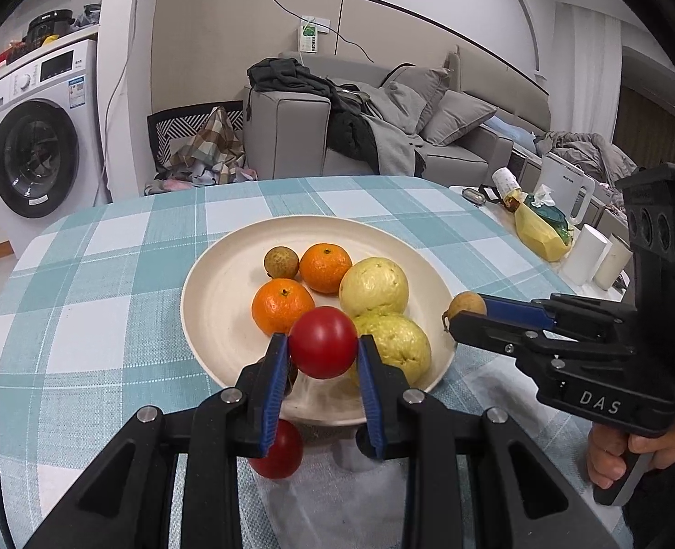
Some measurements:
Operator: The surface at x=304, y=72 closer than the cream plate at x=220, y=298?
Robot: No
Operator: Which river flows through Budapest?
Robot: The Danube
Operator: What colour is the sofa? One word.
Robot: Gray
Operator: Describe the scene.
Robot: A gripper holds a tomato over a plate of fruit on a table with a checked cloth, while a second gripper reaches in from the right. Behind the table is a sofa with cushions and clothes piled on it. A front-loading washing machine stands on the left.
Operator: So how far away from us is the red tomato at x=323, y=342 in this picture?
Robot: It's 114 mm away.
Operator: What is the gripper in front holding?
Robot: It is holding a round red tomato between its two jaws.
